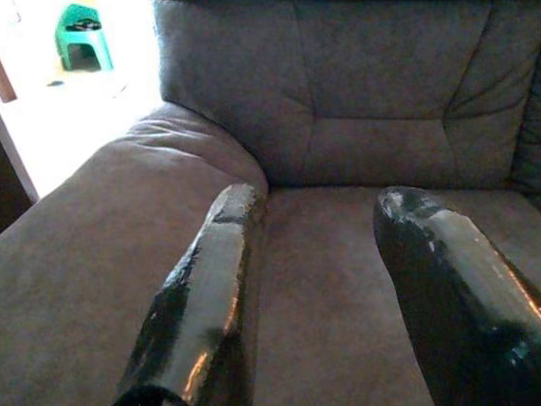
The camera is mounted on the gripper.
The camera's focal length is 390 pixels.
Input: Between point 389,253 and point 222,174, what's the distance (cm)? Tell me briefly.
Output: About 51.8 centimetres, straight-line.
Input: What is the Euclidean distance between point 356,120 and point 341,138 (cm)? Tell me briefly.
Output: My estimate is 3.9 centimetres.
Input: does point 393,28 sit further than 100 centimetres away from the lens
(Y/N)
Output: N
Input: Depth of point 241,154 from the viewer (cm)? Tell me briefly.
Output: Close to 66.7 centimetres.
Input: From the camera, how far is point 389,253 (cm)? Tell me briefly.
Output: It's about 9.2 centimetres away.
Input: How far off is point 341,138 from whoever took this picture (cm)? Tell me briefly.
Output: Maybe 67.5 centimetres.
Input: the depth at point 447,116 (cm)? Tell me briefly.
Output: Roughly 67.1 centimetres.
Input: What distance separates point 222,174 from the camera (cm)? Tell me briefly.
Output: The depth is 59.7 centimetres.
